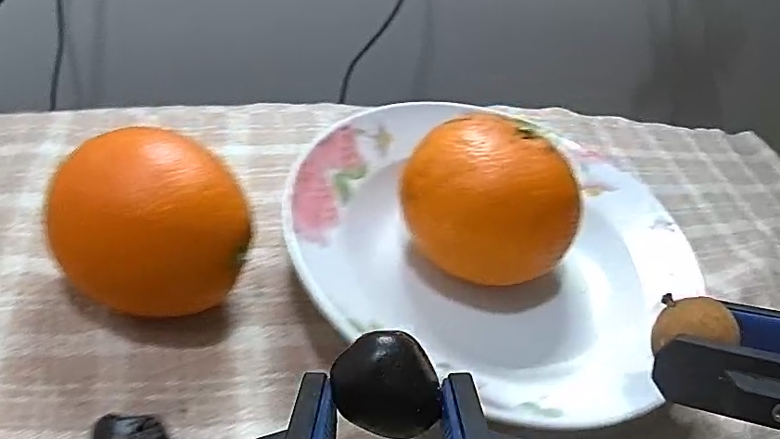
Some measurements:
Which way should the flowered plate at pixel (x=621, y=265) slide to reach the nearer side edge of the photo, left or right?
right

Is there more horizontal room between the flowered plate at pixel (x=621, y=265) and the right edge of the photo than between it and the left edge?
no

